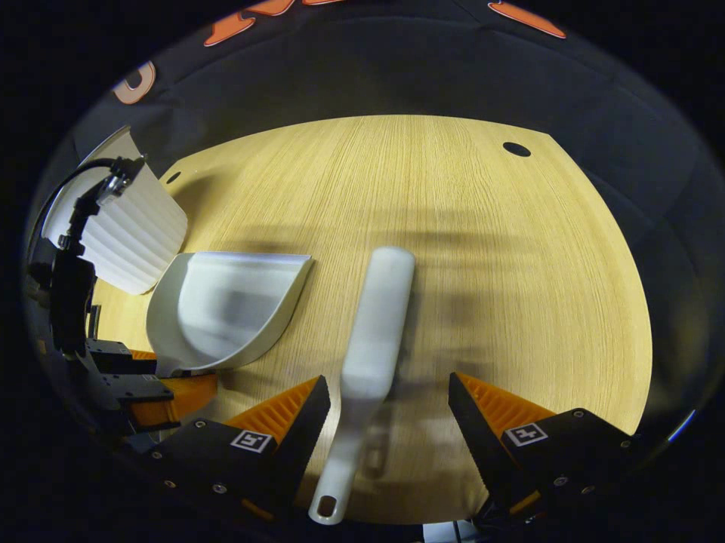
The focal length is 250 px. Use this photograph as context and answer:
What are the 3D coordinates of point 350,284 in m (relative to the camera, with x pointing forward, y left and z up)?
(0.222, 0.011, -0.013)

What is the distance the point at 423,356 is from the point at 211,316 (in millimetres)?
217

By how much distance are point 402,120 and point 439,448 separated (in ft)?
1.716

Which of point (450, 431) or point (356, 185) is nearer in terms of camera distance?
point (450, 431)

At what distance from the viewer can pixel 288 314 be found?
8.18 inches

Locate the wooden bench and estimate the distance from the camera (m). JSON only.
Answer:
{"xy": [483, 249], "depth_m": 0.222}

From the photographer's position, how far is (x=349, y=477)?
10.7 centimetres

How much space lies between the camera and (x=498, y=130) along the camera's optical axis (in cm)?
33.7

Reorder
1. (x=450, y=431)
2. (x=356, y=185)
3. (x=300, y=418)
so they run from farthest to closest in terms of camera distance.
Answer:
(x=356, y=185) → (x=450, y=431) → (x=300, y=418)

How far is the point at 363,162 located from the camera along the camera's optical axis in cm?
31.0

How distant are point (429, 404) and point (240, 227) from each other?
0.298 meters

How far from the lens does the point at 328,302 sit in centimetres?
21.6

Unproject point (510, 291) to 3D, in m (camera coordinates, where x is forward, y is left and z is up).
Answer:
(0.196, -0.134, -0.017)

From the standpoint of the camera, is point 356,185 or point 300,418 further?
point 356,185

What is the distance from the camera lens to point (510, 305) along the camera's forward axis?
0.190m

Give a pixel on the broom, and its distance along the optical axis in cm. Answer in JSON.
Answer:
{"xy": [371, 339], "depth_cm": 15.7}

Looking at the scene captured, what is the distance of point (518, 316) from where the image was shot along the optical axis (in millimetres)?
184

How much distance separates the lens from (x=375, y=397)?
0.139m

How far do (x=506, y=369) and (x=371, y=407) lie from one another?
0.116 meters
